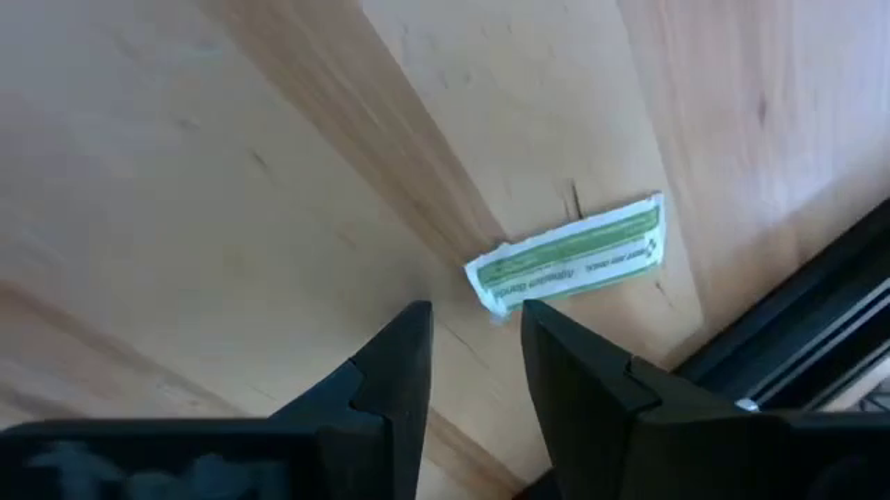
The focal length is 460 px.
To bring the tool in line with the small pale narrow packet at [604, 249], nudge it right.
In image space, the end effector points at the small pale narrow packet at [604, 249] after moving up.
